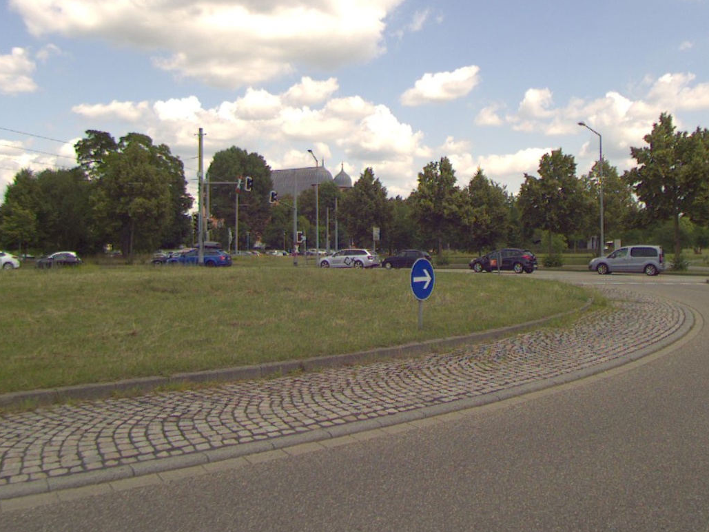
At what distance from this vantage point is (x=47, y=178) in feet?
247

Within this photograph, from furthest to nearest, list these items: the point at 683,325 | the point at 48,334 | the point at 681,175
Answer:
the point at 681,175 > the point at 683,325 > the point at 48,334

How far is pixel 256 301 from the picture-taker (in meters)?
12.3

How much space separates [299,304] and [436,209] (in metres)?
49.5

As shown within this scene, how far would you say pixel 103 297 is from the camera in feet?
42.9

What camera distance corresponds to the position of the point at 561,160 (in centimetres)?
5237

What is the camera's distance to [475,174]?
66.9 metres

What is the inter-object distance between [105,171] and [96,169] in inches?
62.8

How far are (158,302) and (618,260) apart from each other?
3521 cm

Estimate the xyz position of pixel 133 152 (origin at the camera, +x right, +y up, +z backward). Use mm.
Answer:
(-21370, 10561, -64924)

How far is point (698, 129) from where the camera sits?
45.1 m

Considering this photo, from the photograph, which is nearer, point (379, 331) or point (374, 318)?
point (379, 331)

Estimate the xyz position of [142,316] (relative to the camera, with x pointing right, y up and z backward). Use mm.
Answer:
(-3126, -713, -10072)

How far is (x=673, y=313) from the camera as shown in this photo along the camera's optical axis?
12.7 metres

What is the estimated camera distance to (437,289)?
15108 millimetres

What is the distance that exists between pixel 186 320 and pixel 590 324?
6266 millimetres

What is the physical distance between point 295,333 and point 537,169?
154 ft

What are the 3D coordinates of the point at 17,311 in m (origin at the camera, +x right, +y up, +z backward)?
(-5.23, -0.66, -10.54)

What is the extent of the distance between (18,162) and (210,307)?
68007 mm

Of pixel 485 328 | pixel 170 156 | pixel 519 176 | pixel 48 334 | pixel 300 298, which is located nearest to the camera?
pixel 48 334

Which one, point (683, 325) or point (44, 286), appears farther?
point (44, 286)

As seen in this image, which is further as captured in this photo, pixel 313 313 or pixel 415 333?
pixel 313 313

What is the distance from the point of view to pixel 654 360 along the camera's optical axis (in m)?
8.23
